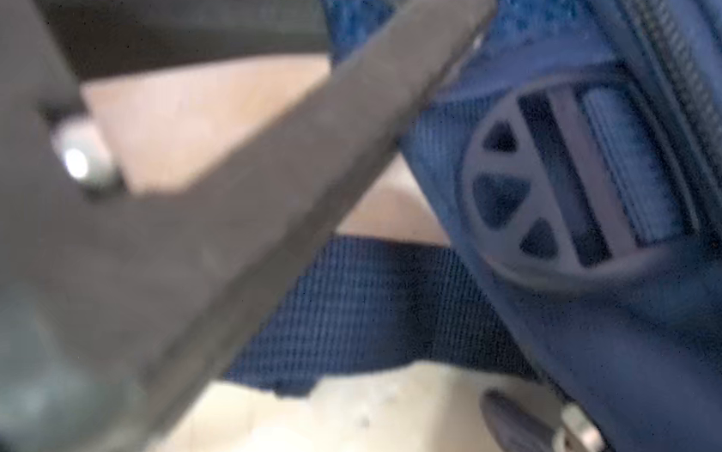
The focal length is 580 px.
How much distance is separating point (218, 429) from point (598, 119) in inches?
4.46

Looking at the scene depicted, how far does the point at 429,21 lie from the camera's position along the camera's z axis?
0.296ft

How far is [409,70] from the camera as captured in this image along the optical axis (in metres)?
0.086

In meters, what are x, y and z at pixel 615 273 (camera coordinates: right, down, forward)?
(0.038, 0.007, 0.079)

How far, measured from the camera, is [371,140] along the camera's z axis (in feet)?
0.263

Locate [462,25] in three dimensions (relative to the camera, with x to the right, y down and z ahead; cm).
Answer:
(1.7, -3.0, 9.2)

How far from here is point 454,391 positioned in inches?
5.08

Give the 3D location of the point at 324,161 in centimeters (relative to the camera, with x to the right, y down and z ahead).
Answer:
(-0.4, -0.7, 7.6)

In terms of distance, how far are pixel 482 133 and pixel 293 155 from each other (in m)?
0.031

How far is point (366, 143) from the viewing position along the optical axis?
0.261ft

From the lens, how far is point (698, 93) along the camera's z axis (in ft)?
0.242

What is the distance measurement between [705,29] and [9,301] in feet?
0.280

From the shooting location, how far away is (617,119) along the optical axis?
0.084 metres

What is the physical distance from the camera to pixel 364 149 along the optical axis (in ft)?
0.261

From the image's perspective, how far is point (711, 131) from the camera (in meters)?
0.073
